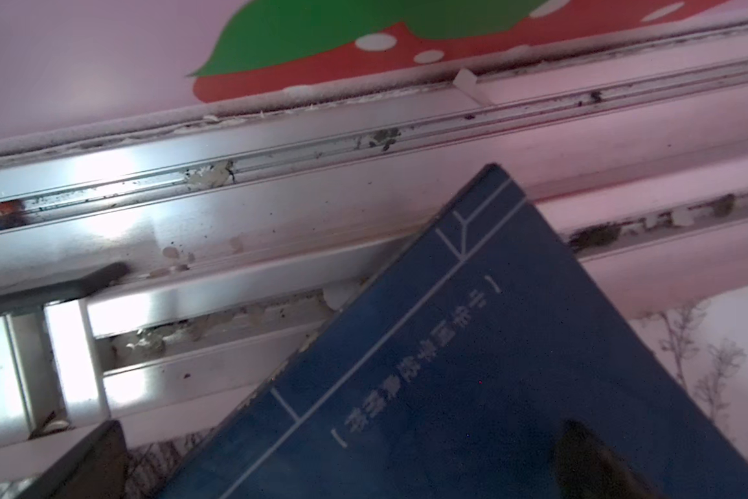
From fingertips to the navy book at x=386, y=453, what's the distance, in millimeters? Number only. 10
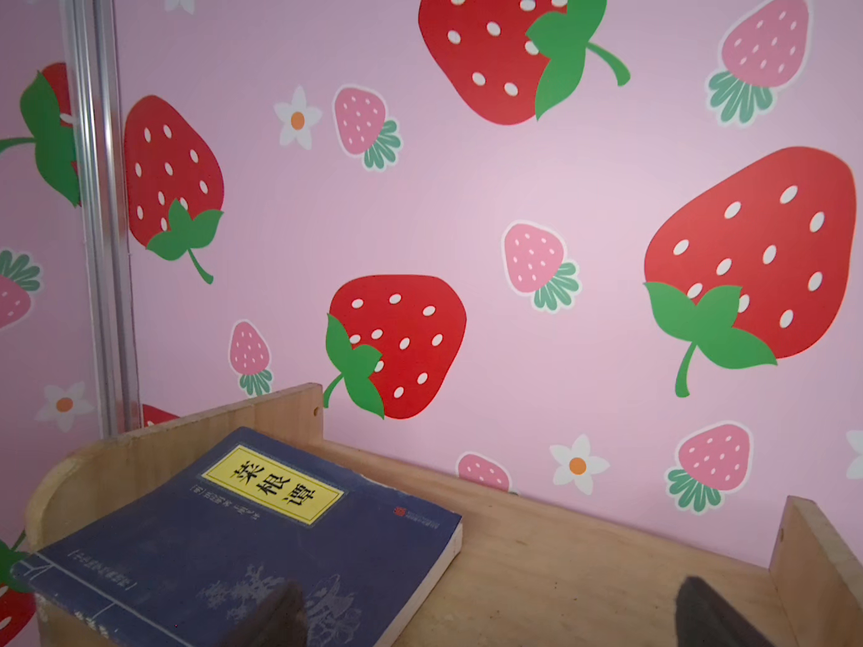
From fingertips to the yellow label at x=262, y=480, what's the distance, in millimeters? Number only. 230
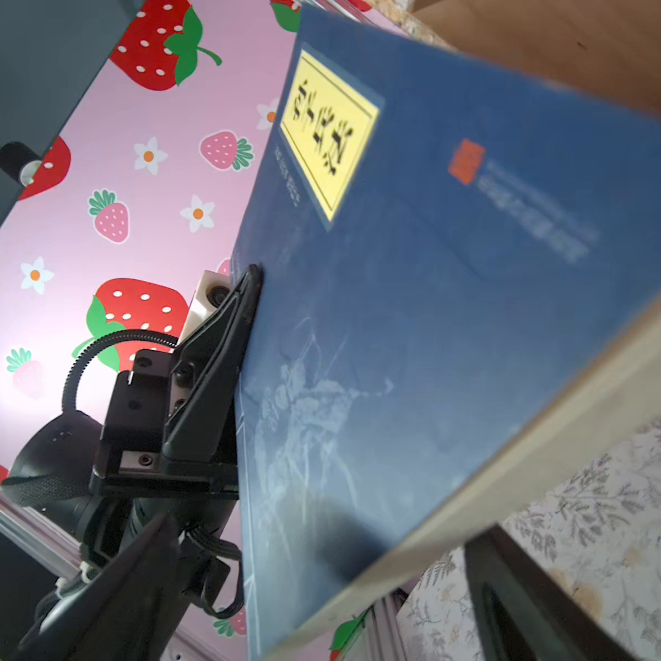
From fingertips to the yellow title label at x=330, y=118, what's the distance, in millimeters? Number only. 119
